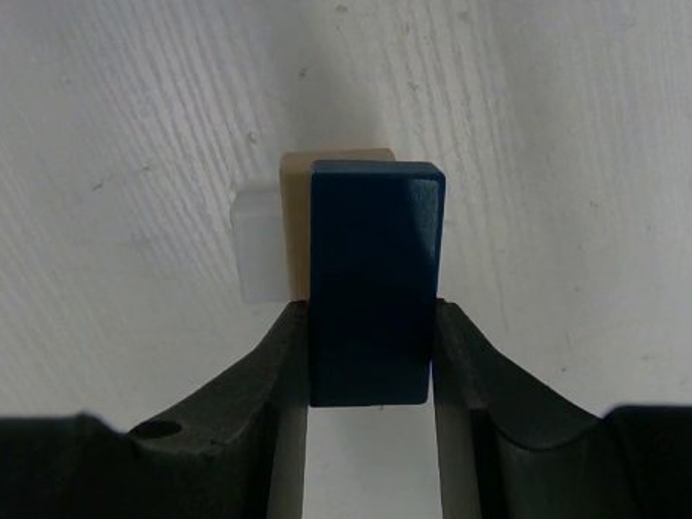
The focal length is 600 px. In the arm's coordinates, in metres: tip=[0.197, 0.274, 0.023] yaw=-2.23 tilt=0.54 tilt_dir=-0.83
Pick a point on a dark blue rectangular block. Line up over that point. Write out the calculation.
Dark blue rectangular block: at (371, 271)
Spot straight below the gripper: (377, 300)
Offset right in the image ≈ -0.003 m
Offset up in the image ≈ 0.013 m
Image right, in the arm's axes = (cos(yaw), sin(yaw)) = (cos(-2.23), sin(-2.23)) = (-0.612, -0.790)
Image up, in the arm's axes = (-sin(yaw), cos(yaw)) = (0.790, -0.612)
Move = offset right × image right + offset up × image up = -0.003 × (-0.612, -0.790) + 0.013 × (0.790, -0.612) = (0.012, -0.006) m
Goal = tip + move = (0.197, 0.274) + (0.012, -0.006) = (0.209, 0.268) m
Length of the move = √(0.012² + (-0.006)²) = 0.013 m
Lined up before moving (within 0.02 m)? 0.013 < 0.02, so yes
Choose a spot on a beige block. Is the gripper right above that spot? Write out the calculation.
Beige block: at (297, 212)
Spot straight below the gripper: (377, 300)
Offset right in the image ≈ -0.019 m
Offset up in the image ≈ 0.023 m
Image right, in the arm's axes = (cos(yaw), sin(yaw)) = (cos(-2.23), sin(-2.23)) = (-0.612, -0.790)
Image up, in the arm's axes = (-sin(yaw), cos(yaw)) = (0.790, -0.612)
Move = offset right × image right + offset up × image up = -0.019 × (-0.612, -0.790) + 0.023 × (0.790, -0.612) = (0.030, 0.001) m
Goal = tip + move = (0.197, 0.274) + (0.030, 0.001) = (0.227, 0.275) m
Length of the move = √(0.030² + 0.001²) = 0.030 m
Lined up (within 0.02 m)? 0.030 ≥ 0.02, so no
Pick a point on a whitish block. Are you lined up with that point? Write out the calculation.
Whitish block: at (257, 247)
Spot straight below the gripper: (377, 300)
Offset right in the image ≈ -0.033 m
Offset up in the image ≈ 0.001 m
Image right, in the arm's axes = (cos(yaw), sin(yaw)) = (cos(-2.23), sin(-2.23)) = (-0.612, -0.790)
Image up, in the arm's axes = (-sin(yaw), cos(yaw)) = (0.790, -0.612)
Move = offset right × image right + offset up × image up = -0.033 × (-0.612, -0.790) + 0.001 × (0.790, -0.612) = (0.021, 0.025) m
Goal = tip + move = (0.197, 0.274) + (0.021, 0.025) = (0.218, 0.299) m
Length of the move = √(0.021² + 0.025²) = 0.033 m
Lined up (within 0.02 m)? 0.033 ≥ 0.02, so no
